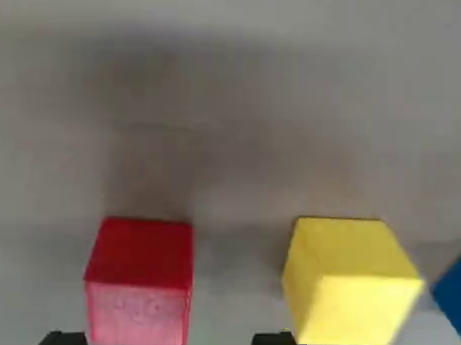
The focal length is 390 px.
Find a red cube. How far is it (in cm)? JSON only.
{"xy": [139, 270], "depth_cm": 17.7}
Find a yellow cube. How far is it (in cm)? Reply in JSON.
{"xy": [351, 283], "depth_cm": 17.3}
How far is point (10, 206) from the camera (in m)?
0.205
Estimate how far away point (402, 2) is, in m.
0.154
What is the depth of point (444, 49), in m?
0.165
